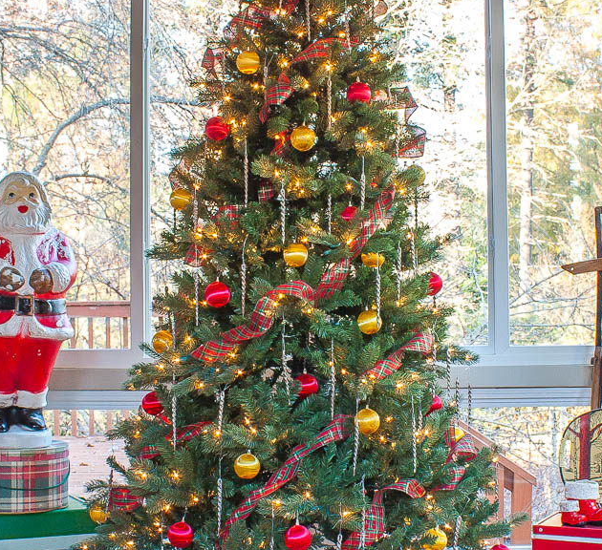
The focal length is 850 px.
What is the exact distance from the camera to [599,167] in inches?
123

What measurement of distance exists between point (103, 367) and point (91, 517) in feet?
2.60

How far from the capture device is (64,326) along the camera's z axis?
8.71 feet

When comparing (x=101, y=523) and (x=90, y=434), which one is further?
(x=90, y=434)

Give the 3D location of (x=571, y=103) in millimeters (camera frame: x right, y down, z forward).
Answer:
(996, -630, 3128)

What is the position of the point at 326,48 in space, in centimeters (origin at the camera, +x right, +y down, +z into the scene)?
(7, -61, 229)

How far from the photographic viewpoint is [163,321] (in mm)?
2578

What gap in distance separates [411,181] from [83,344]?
4.68ft

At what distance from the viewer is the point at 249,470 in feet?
6.75

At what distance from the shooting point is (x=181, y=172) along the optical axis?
2.47 m

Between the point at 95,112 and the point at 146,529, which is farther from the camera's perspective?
the point at 95,112

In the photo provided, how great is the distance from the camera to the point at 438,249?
2.39 meters

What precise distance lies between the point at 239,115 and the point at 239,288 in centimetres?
49

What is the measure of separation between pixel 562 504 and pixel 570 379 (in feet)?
1.56

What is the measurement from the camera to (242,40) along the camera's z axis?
2.38 m

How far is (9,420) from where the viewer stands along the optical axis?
2627mm

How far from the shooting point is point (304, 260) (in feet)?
7.12

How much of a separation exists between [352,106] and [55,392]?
60.9 inches

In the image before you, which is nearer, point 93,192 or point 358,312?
point 358,312

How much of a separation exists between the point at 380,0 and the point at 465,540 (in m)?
1.57

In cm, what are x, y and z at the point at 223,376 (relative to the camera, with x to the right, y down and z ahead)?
(-20, 26, 219)
